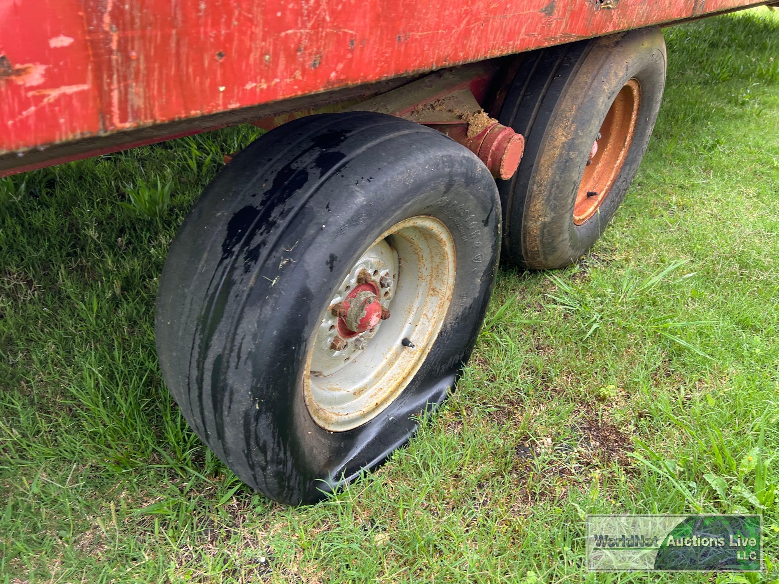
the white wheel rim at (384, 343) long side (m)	0.48
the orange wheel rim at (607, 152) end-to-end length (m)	0.43
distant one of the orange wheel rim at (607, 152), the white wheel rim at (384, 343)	orange wheel rim
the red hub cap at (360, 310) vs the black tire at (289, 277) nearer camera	black tire
